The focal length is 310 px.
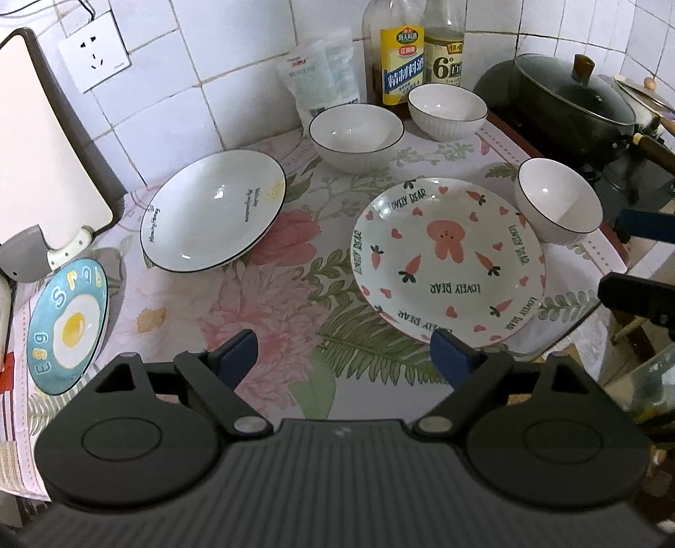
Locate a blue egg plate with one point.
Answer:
[66, 327]

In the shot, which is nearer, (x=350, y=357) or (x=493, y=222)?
(x=350, y=357)

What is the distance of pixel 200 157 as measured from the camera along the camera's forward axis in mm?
464

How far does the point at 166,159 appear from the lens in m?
0.438

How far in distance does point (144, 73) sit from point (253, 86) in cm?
16.9

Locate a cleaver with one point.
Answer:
(38, 253)

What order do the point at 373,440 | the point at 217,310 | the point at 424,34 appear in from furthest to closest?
the point at 424,34 > the point at 217,310 > the point at 373,440

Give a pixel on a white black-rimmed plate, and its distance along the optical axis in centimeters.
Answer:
[213, 211], 39.6 centimeters

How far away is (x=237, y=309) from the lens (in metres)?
0.318

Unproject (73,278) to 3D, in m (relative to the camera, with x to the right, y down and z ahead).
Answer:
(-0.398, 0.023, 0.345)

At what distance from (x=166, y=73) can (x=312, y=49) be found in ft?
0.691

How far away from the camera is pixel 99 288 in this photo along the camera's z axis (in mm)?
335

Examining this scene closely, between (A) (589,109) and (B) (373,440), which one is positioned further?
(A) (589,109)

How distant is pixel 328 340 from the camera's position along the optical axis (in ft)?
0.956

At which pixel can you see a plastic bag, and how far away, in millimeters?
(325, 72), 401 millimeters

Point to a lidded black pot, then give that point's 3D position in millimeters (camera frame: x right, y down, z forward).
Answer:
(573, 101), at (358, -249, 343)

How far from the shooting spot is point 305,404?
259mm

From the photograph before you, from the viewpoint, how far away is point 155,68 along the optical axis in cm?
31.8

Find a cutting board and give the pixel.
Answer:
[38, 148]

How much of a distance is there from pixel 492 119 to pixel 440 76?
12.1cm

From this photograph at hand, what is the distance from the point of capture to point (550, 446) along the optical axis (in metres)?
0.046

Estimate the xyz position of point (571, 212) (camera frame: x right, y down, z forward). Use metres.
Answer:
(0.295, -0.065, 0.327)

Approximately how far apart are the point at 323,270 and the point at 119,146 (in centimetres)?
37.9
